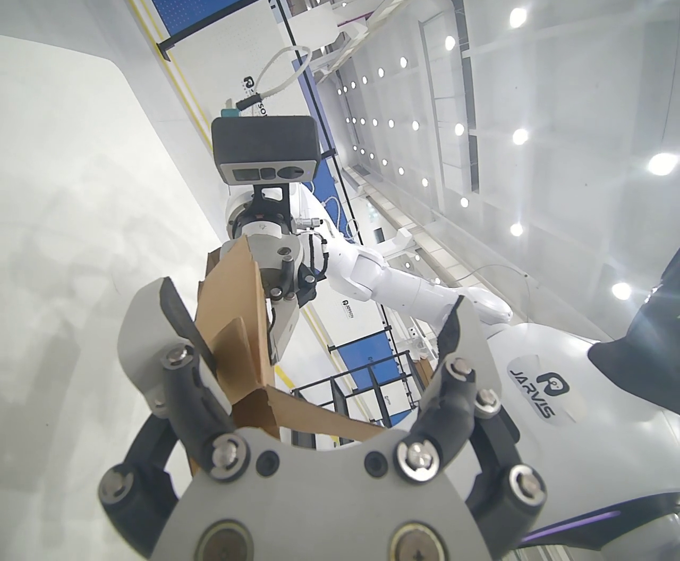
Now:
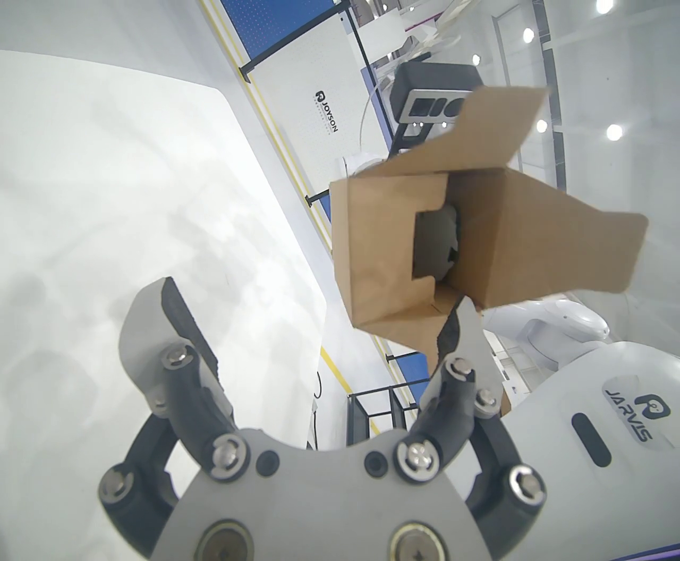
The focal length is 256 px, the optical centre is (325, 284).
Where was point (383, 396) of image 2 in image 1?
[326, 386]
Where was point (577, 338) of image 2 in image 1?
[486, 321]
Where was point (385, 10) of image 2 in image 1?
[318, 3]
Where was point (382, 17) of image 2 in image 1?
[315, 9]
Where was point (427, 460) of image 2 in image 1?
on the gripper
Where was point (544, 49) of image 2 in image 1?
[463, 57]
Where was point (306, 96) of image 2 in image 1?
[233, 81]
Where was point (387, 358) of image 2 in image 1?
[328, 349]
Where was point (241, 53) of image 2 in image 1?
[159, 28]
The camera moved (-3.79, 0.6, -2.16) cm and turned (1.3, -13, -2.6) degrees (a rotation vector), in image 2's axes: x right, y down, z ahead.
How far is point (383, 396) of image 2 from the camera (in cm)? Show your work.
In image 1: (326, 386)
Lens distortion: small
Corrected for the turn = (326, 386) rotated by (-1.3, 13, 2.6) degrees = (380, 397)
Parallax in x = 380 - 383 = -3 px, too small to triangulate
Estimated depth: about 285.6 cm
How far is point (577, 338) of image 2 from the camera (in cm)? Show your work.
In image 1: (486, 321)
Lens distortion: too large to triangulate
Estimated depth: about 43.7 cm
